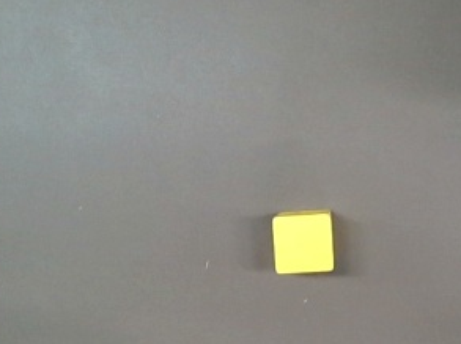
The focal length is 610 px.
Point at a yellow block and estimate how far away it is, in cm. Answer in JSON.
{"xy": [301, 233], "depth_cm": 51.6}
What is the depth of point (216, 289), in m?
0.574
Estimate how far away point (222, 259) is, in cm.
57.0
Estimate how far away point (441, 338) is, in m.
0.569
